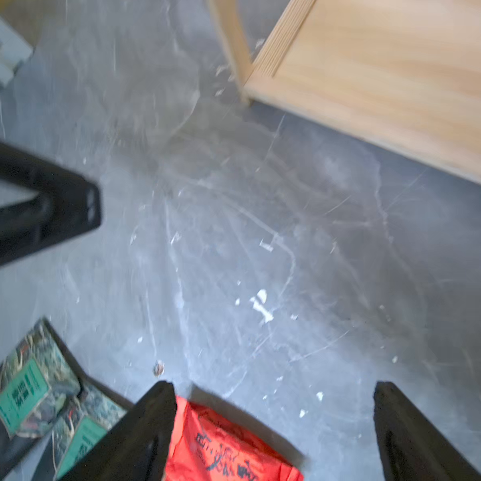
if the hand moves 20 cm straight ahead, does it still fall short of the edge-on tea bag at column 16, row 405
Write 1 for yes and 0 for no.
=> 0
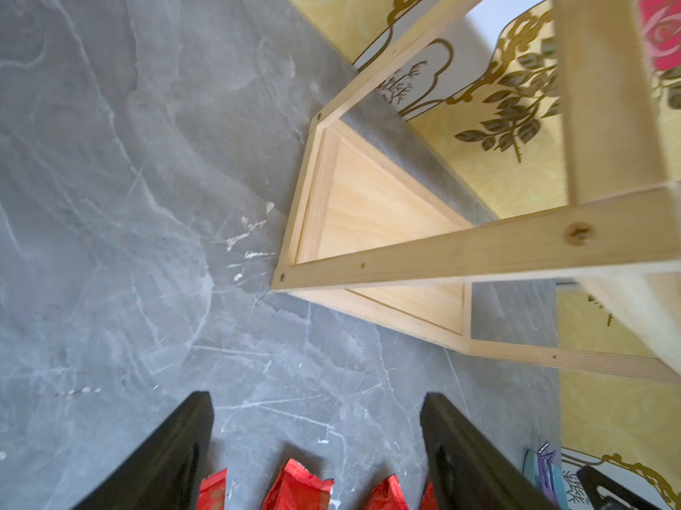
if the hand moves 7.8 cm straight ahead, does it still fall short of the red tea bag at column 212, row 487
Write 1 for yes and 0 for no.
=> 0
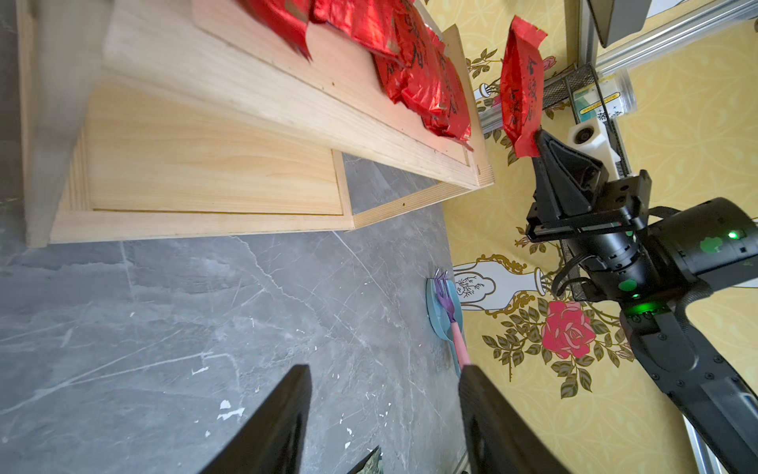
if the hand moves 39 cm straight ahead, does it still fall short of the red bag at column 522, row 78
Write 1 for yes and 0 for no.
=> 0
